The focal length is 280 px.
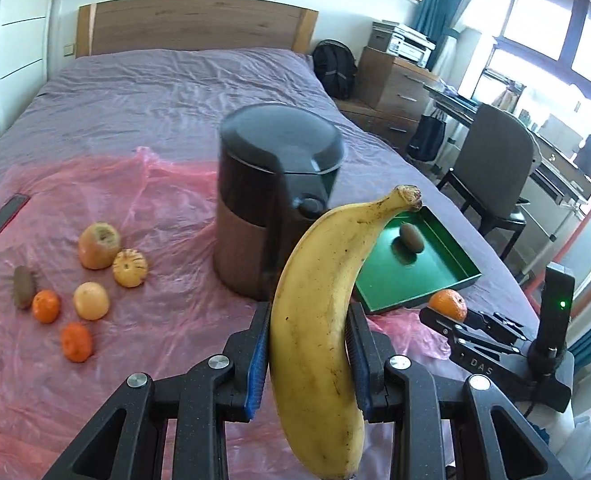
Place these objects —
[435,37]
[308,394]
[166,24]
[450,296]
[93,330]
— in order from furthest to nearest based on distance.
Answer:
[435,37]
[166,24]
[93,330]
[450,296]
[308,394]

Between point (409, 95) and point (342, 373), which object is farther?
point (409, 95)

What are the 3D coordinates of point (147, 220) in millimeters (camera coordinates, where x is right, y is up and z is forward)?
(-240, 31, 399)

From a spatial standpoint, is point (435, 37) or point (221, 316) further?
point (435, 37)

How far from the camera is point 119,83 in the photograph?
0.872 m

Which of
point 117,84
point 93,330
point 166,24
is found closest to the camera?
point 93,330

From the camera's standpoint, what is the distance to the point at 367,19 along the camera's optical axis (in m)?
1.468

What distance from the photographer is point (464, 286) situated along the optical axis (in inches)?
17.58

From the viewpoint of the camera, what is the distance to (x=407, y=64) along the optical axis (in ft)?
4.719

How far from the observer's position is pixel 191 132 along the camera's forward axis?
0.653 meters

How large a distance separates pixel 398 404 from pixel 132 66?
149.8 cm

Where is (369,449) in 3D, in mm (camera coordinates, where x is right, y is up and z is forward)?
(83, -242, 239)

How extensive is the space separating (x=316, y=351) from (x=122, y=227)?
41.0cm

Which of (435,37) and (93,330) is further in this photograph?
(435,37)

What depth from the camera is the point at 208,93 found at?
90.1cm

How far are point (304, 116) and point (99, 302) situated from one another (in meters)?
0.331

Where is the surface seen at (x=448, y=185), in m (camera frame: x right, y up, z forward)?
(1.275, 0.459, 2.006)

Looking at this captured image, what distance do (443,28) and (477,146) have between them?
4.454 ft

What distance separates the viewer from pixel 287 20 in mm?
1326

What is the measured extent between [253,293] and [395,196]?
0.912 ft

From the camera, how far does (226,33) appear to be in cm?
127.3

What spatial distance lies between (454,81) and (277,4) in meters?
1.449

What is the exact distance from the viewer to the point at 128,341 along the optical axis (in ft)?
0.887
